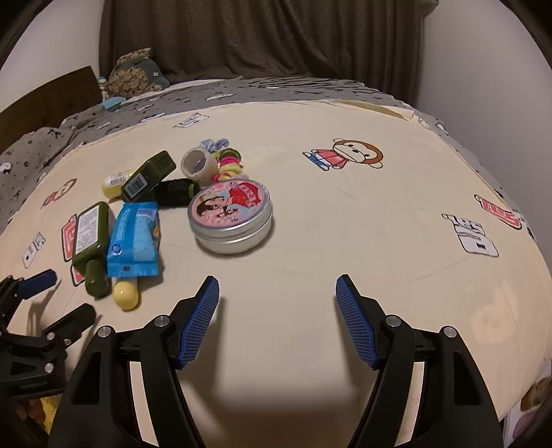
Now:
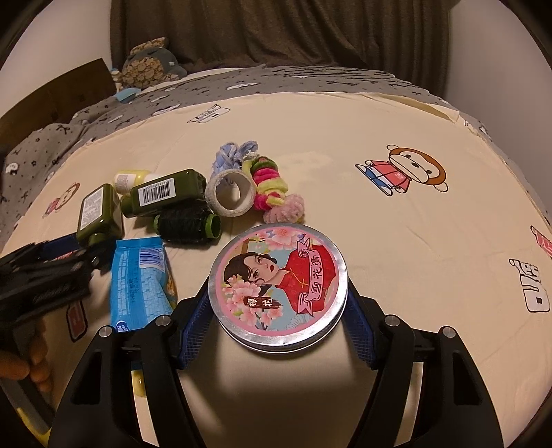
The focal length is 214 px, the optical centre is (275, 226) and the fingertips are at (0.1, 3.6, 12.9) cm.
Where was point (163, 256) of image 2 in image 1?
[156, 212]
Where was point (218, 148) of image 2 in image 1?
[199, 143]
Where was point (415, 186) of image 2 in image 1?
[350, 165]
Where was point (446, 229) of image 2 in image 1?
[374, 191]
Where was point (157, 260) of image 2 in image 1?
[150, 213]
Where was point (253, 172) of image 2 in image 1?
[219, 159]
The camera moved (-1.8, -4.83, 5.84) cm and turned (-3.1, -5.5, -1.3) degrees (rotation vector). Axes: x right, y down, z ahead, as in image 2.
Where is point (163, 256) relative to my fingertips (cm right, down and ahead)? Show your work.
Match in image 1: (156, 212)
Lens distortion: too large to triangulate
Estimated depth ≈ 13.5 cm
Right of the camera ≈ -7.9 cm
Down from the camera ≈ 2.1 cm
Offset = (right, down, depth) - fingertips = (-7.9, 2.1, 13.5) - (0.1, 3.6, 12.9) = (-8.0, -1.5, 0.6) cm
Is that point where the fingertips would close? no
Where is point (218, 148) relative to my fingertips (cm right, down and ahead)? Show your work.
Match in image 1: (199, 143)
Lens distortion: too large to triangulate
Estimated depth ≈ 25.1 cm
Right of the camera ≈ -7.3 cm
Down from the camera ≈ -9.9 cm
Offset = (right, down, depth) - fingertips = (-7.3, -9.9, 25.1) - (0.1, 3.6, 12.9) = (-7.4, -13.5, 12.2) cm
Is that point where the fingertips would close? no
